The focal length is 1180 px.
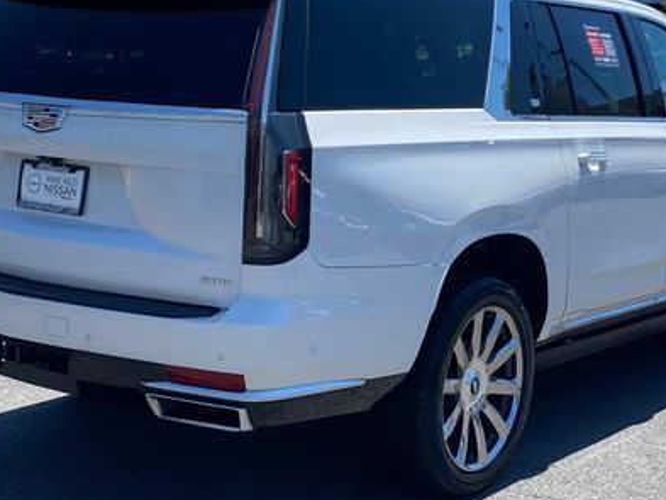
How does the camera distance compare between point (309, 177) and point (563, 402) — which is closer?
point (309, 177)

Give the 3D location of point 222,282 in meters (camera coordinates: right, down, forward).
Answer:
(-0.36, 0.10, 3.86)

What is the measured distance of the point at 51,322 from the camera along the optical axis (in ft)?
13.3

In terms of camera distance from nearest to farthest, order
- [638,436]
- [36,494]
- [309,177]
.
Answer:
[309,177]
[36,494]
[638,436]

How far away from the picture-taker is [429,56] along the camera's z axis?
455cm

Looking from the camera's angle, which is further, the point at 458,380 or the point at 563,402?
the point at 563,402

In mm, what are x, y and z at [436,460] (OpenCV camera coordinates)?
(388, 788, 4482)

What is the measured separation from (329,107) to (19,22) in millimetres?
1354

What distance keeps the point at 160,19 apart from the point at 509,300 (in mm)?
1762

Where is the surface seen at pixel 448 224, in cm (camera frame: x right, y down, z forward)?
(42, -9, 431)

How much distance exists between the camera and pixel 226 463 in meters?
5.04

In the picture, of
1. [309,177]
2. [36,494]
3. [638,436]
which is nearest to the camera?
[309,177]

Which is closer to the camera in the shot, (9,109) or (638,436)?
(9,109)

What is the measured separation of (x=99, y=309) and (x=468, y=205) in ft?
4.64

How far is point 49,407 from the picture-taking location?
5.66 metres

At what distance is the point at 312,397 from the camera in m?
4.00

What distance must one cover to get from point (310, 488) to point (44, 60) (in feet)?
6.51

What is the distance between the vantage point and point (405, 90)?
14.4 feet

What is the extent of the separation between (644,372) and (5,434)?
3571 mm

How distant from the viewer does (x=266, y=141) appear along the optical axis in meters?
3.81

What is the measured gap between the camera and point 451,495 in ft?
15.2

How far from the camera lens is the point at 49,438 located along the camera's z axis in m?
5.23

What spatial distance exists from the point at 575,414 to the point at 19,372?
287 cm
